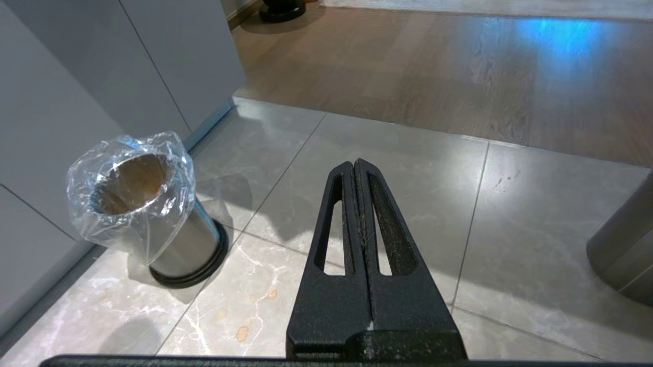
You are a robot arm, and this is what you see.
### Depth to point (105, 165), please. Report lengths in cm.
75.7 cm.

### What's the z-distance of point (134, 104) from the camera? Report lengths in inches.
36.6 in.

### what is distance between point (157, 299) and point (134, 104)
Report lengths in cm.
54.6 cm.

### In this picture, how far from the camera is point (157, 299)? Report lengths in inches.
33.4 in.

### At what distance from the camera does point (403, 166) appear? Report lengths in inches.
40.9 in.

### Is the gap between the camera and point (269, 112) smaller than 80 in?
Yes.

